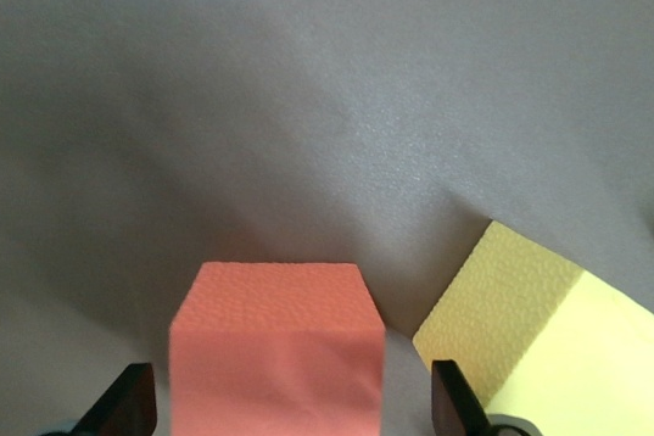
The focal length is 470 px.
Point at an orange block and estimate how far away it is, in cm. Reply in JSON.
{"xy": [278, 344], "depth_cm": 12.6}
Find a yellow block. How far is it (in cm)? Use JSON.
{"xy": [554, 347], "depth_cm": 13.2}
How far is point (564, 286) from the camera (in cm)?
13.3
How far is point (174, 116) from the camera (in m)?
0.167
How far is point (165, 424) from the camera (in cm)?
18.9
